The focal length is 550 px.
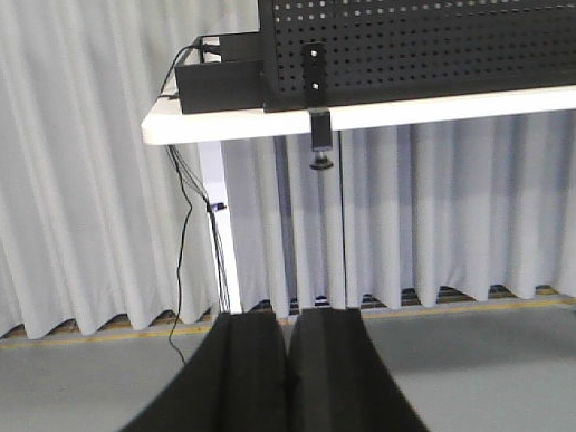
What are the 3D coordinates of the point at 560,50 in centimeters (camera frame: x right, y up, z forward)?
(39.3, 23.9, 79.7)

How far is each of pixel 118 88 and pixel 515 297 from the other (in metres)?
1.368

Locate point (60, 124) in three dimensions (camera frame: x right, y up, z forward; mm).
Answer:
(-633, 255, 1535)

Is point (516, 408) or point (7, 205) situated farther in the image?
point (7, 205)

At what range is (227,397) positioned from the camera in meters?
0.087

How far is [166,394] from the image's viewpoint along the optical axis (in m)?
0.083

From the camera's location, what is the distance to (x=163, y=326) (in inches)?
69.85

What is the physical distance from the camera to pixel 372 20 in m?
0.764

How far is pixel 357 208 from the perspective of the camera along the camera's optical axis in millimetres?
1632

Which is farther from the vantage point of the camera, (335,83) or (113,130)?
(113,130)

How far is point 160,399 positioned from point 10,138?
168.8cm

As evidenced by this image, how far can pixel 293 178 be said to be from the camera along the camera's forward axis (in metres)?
1.571

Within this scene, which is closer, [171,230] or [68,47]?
[68,47]

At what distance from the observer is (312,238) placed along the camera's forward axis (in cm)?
167.1

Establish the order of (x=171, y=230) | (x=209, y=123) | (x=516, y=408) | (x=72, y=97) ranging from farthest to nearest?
(x=171, y=230)
(x=72, y=97)
(x=516, y=408)
(x=209, y=123)

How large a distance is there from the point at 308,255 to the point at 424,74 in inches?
37.75

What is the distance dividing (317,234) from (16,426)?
3.130 feet

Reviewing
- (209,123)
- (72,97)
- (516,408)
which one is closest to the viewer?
(209,123)

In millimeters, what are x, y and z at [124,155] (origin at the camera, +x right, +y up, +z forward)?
(-469, 173, 1579)

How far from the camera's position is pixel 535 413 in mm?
1356

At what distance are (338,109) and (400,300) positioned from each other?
3.580ft

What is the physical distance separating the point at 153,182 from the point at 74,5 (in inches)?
19.93

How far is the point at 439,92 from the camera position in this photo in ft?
2.659
